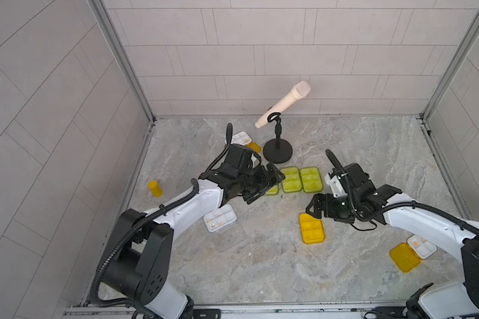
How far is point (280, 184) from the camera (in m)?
1.006
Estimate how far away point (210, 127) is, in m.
1.188
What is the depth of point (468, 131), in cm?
101.2
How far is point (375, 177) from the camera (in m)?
1.038
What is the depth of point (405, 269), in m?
0.834
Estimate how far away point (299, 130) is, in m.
1.189
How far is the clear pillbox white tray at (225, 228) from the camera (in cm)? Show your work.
Edge pixels: (212, 234), (238, 221)
Physical size ≈ 8.7 cm
Apparent size = √((238 - 212)² + (234 - 221)²) = 29 px
Focal length ≈ 290 px
Depth = focal length × physical size / apparent size = 290 × 8.7 / 29 = 87.0 cm
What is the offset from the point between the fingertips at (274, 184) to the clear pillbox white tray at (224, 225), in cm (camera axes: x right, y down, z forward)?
-15.8, 13.1, 1.7
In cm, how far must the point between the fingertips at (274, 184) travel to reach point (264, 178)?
10.7
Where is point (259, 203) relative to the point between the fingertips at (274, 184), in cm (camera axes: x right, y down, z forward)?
-5.3, 7.7, 8.3
